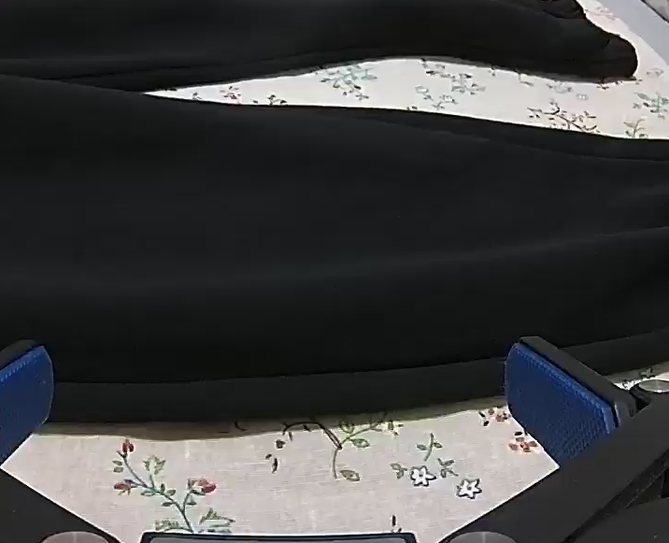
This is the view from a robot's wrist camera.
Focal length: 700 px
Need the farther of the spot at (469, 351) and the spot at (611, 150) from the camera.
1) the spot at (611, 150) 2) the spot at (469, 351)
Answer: 1)
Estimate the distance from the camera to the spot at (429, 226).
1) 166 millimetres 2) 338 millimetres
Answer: 2)
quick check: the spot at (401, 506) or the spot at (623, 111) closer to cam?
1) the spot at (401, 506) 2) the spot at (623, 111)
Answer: 1)
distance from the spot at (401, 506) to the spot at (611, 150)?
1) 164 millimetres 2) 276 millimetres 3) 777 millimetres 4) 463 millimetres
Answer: 2)
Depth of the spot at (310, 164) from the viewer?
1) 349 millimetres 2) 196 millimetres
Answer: 1)
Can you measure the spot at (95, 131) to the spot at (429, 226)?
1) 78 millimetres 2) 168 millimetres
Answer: 2)
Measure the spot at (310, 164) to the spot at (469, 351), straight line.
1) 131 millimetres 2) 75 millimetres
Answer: 1)
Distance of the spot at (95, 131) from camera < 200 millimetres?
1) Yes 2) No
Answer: 2)
